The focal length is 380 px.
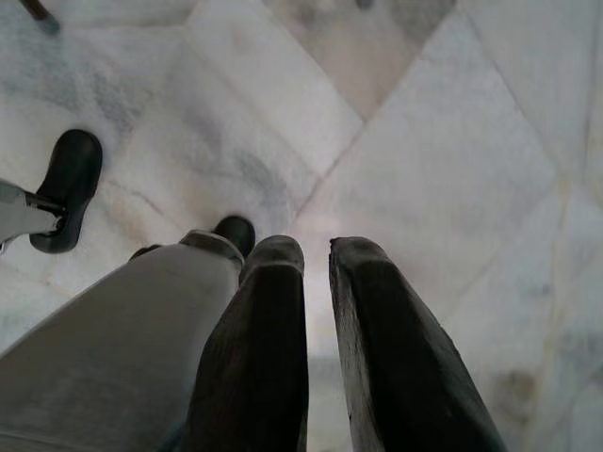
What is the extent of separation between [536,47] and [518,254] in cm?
35.0

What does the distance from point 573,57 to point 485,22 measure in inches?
6.60

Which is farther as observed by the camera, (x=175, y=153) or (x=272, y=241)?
(x=175, y=153)

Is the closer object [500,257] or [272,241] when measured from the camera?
[272,241]

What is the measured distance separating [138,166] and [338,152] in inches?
12.72

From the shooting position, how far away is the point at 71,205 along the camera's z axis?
0.557 m

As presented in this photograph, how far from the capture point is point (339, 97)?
60.7cm

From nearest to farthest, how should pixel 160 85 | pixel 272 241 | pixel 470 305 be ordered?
pixel 272 241, pixel 160 85, pixel 470 305

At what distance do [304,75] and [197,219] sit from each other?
0.948ft

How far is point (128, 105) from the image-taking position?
58.5 cm

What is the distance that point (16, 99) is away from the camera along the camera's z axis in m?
0.571

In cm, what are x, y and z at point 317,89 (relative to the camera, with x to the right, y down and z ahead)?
(2.6, -20.8, 60.3)

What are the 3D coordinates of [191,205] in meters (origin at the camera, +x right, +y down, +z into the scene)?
(-0.178, -0.024, 0.618)

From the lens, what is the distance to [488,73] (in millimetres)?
617

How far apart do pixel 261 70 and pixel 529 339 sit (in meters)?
0.687

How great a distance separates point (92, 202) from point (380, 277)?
2.104 ft

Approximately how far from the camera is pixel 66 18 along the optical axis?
1.822ft

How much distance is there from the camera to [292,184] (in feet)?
2.055

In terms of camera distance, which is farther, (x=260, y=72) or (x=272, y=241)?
(x=260, y=72)

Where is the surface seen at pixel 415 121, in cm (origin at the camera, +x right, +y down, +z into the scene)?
(19.0, -16.4, 62.1)

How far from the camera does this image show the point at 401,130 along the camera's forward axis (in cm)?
62.2

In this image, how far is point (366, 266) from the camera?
74 millimetres

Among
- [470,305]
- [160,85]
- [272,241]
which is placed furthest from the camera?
[470,305]
